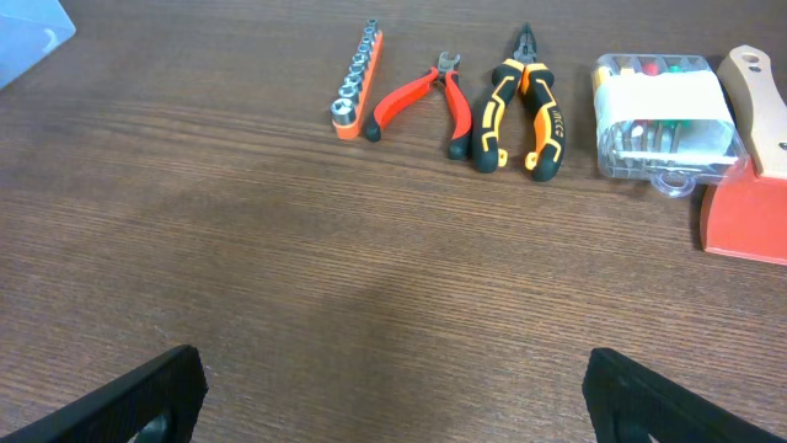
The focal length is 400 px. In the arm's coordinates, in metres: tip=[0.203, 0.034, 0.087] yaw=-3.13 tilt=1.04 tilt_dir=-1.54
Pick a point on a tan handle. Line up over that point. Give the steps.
Tan handle: at (744, 69)
Going straight down, the gripper lands at: (399, 426)
Gap right in the picture ≈ 0.244 m
Gap up in the picture ≈ 0.220 m
Picture right, in the arm's axes = (cos(yaw), sin(yaw)) = (cos(-3.13), sin(-3.13)) = (-1.000, -0.012)
Picture up, in the arm's axes = (-sin(yaw), cos(yaw)) = (0.012, -1.000)
Move = gap right × picture right + gap up × picture up = 0.244 × (-1.000, -0.012) + 0.220 × (0.012, -1.000) = (-0.241, -0.223) m
New position = tip + move = (0.203, 0.034) + (-0.241, -0.223) = (-0.038, -0.189) m
Distance to move = √((-0.241)² + (-0.223)²) = 0.328 m
Already lined up (within 0.02 m)? 0.328 ≥ 0.02, so no
